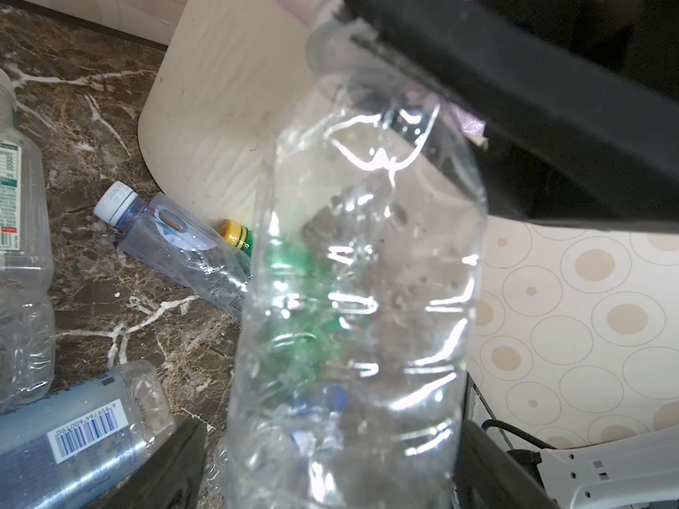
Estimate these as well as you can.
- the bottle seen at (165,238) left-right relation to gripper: Left.
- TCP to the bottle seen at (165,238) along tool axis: 18.0 centimetres.
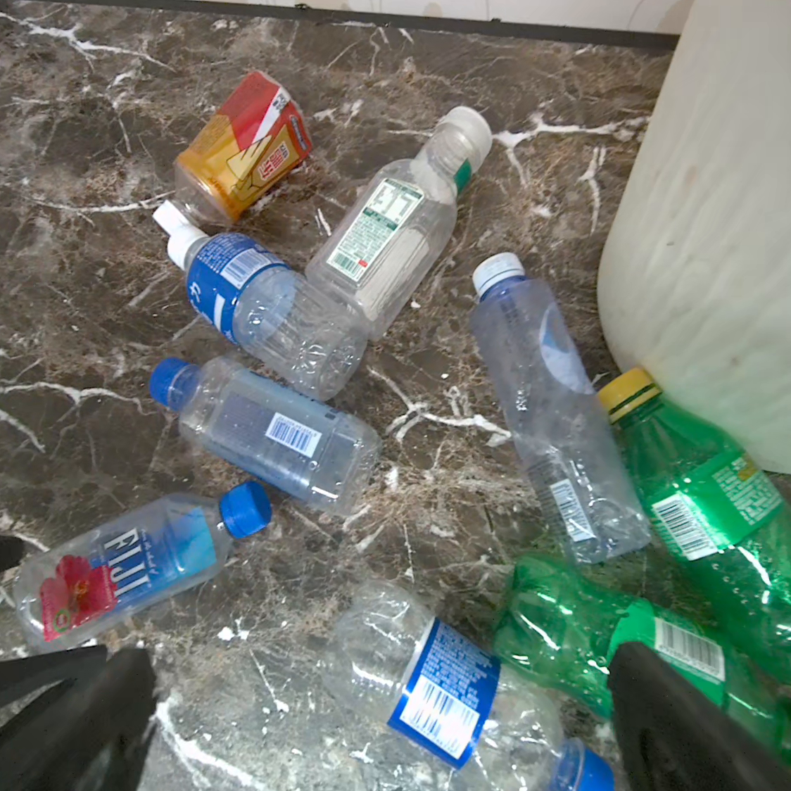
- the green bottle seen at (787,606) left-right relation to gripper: Right.
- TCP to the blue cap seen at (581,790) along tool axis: 6.5 centimetres.
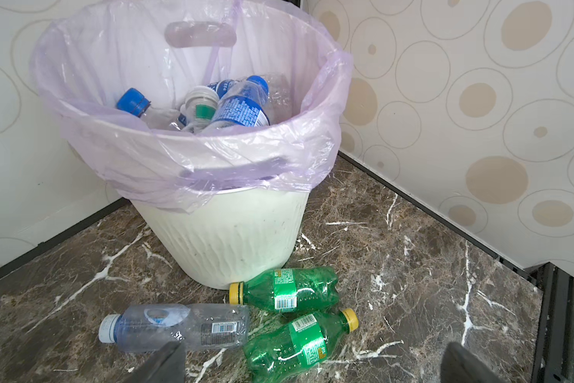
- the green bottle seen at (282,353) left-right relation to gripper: Left.
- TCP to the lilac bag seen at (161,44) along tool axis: 31.9 centimetres.
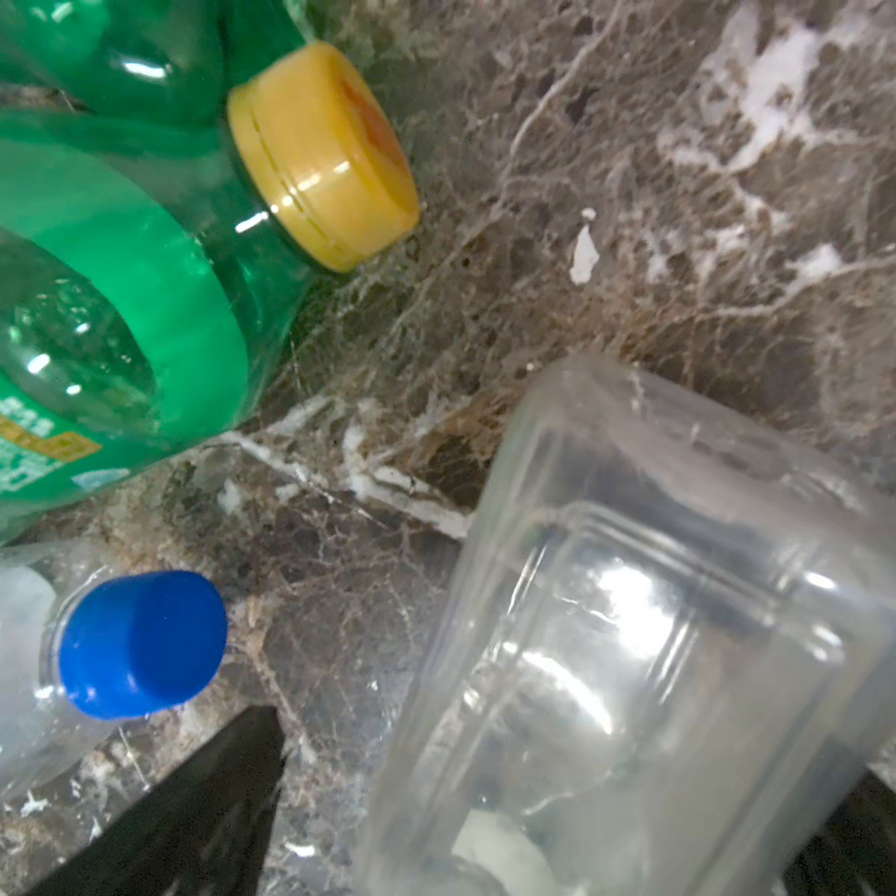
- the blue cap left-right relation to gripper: Left.
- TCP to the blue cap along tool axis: 1.9 centimetres.
